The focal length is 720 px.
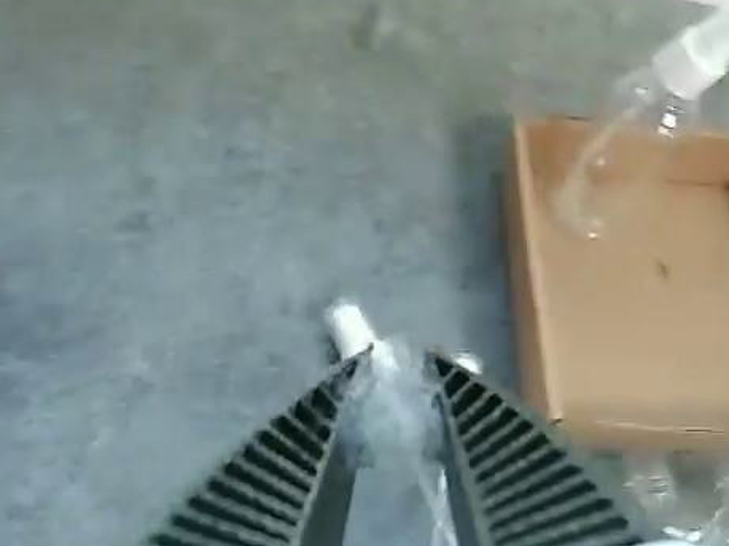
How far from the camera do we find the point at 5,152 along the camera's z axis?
0.364 meters

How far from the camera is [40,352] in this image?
12.64 inches

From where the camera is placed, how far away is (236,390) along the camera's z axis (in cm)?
31.7

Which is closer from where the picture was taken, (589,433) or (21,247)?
(589,433)

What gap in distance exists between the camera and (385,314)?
0.337 meters

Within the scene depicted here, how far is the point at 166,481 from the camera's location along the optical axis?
29.9 cm

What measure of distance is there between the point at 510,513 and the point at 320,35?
363 mm

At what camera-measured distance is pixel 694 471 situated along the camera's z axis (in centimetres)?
31.0

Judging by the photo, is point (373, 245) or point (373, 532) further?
point (373, 245)

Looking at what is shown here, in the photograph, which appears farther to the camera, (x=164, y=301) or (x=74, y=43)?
(x=74, y=43)

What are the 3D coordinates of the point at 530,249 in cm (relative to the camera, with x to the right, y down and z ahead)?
(7.4, -1.1, 31.6)

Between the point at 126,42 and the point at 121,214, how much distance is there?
108mm

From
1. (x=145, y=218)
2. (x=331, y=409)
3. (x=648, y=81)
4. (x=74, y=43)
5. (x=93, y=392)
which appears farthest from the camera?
(x=74, y=43)

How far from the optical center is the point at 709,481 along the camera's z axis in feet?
1.012

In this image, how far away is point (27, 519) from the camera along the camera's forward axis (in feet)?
0.955

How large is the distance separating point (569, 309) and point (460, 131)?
0.115m

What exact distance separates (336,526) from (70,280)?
0.862 feet

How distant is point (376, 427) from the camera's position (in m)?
0.121

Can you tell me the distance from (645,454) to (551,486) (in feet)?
0.809

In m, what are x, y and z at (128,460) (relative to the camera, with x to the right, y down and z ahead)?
(-0.096, 0.076, 0.303)

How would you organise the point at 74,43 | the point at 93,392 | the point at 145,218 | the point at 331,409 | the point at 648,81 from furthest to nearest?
the point at 74,43 → the point at 145,218 → the point at 93,392 → the point at 648,81 → the point at 331,409

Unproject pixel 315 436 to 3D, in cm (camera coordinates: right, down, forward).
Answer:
(-0.7, 2.5, 11.1)

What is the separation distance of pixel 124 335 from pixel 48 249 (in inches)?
2.25
